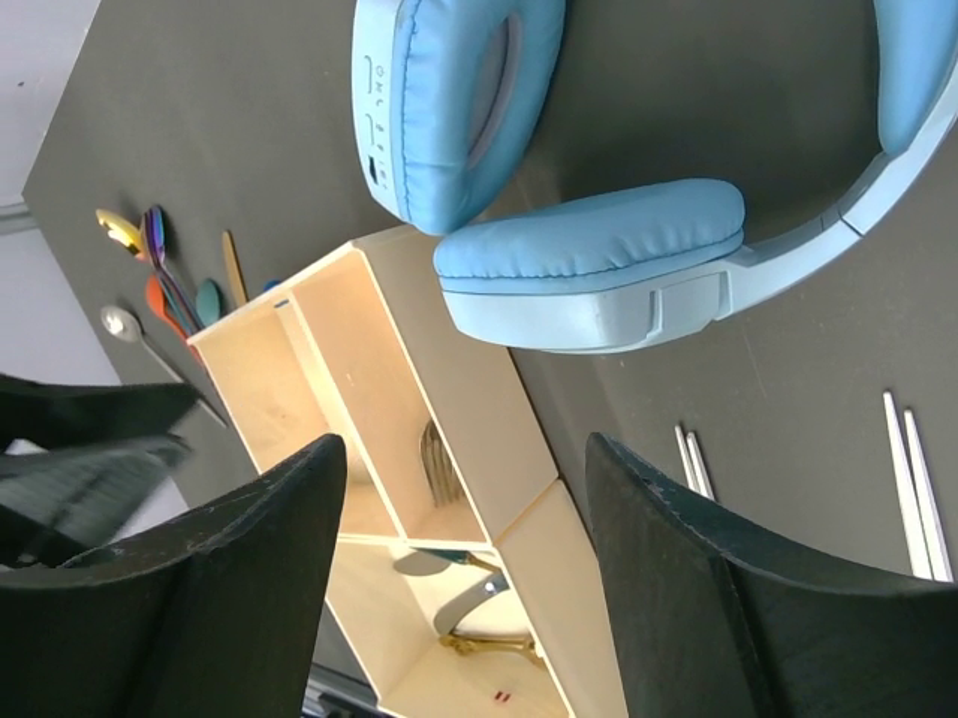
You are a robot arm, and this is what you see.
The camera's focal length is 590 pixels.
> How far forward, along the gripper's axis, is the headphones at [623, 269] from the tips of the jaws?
5.6 centimeters
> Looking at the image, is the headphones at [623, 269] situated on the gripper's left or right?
Right
